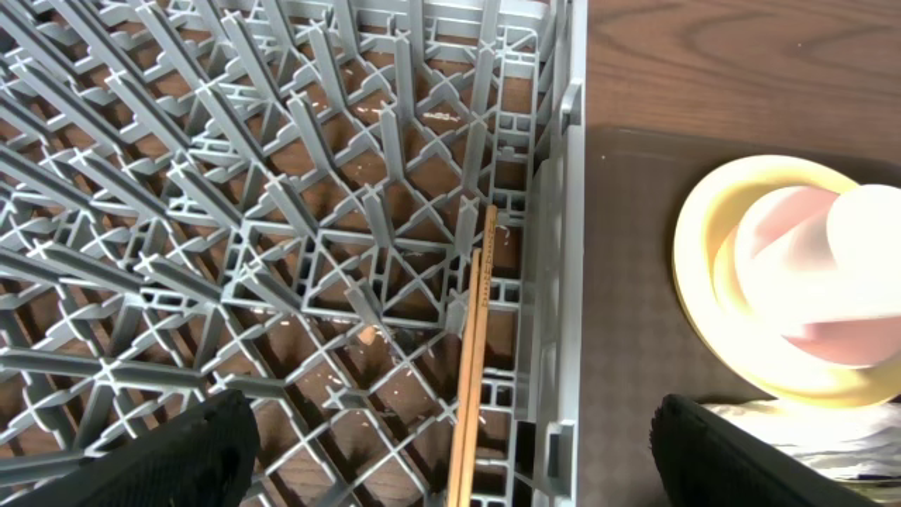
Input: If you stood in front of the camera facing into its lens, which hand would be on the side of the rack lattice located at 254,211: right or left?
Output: Right.
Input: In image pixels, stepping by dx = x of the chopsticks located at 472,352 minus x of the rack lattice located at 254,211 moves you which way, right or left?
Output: Right.
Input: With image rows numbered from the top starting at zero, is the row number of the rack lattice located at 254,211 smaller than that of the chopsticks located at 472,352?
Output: Yes.
